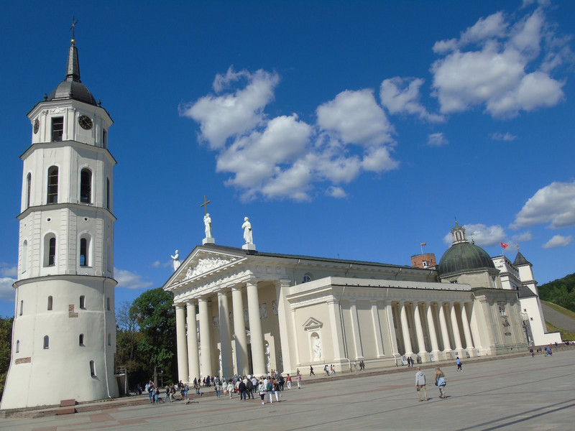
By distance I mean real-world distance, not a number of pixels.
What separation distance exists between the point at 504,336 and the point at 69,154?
4979 centimetres

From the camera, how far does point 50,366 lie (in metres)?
30.3

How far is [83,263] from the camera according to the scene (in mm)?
33781

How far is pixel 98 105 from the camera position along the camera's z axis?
3725cm

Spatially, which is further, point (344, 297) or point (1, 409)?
point (344, 297)

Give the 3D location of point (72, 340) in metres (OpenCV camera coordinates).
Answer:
(-13.54, 7.87, 31.33)

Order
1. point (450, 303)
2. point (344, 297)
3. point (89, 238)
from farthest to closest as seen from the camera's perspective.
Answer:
point (450, 303) → point (344, 297) → point (89, 238)

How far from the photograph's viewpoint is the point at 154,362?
60688 mm

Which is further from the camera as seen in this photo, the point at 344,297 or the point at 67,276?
the point at 344,297

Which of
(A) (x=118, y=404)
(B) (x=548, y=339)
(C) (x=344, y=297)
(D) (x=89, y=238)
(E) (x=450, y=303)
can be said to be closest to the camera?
(A) (x=118, y=404)

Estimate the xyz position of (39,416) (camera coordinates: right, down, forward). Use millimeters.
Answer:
(-12654, 10273, 25297)

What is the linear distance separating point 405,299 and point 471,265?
735 inches

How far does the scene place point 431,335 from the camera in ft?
162

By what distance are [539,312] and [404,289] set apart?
131 feet

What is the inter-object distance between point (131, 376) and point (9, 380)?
34763 millimetres

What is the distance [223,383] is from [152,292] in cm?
3048

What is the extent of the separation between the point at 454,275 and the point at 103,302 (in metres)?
44.7

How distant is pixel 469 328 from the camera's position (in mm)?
56344

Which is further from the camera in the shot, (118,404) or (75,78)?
(75,78)

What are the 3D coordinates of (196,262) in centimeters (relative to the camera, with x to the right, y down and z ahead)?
(-884, 458, 4825)

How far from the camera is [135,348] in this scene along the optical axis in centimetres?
6912

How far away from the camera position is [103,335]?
32.9m

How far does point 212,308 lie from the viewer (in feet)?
172
